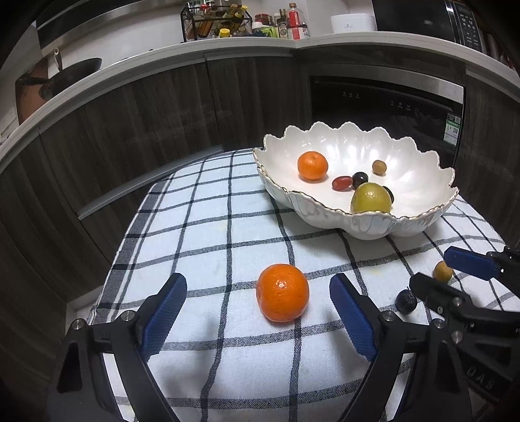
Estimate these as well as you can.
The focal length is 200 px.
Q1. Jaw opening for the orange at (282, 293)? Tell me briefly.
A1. Probably around 39 millimeters.

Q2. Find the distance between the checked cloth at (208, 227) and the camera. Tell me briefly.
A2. Around 243 millimeters.

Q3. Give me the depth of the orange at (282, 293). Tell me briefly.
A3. Its depth is about 127 millimeters.

